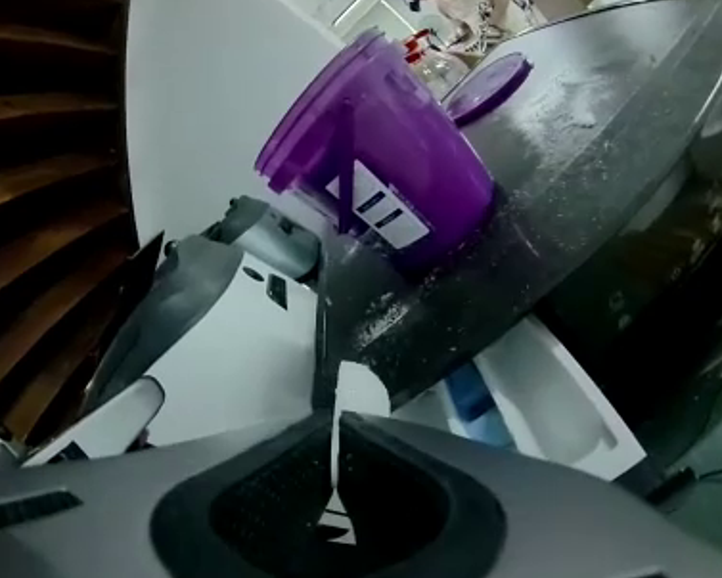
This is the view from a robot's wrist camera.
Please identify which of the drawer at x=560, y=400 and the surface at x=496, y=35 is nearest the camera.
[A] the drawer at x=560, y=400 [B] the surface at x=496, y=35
A

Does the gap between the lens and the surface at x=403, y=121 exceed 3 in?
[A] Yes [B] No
A

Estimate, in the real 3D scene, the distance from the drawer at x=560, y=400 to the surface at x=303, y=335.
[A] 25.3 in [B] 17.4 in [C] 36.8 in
B

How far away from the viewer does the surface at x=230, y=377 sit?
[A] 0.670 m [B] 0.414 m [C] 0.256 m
B

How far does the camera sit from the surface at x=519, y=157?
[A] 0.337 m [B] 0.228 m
B

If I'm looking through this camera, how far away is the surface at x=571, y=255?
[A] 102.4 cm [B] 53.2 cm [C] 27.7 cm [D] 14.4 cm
D

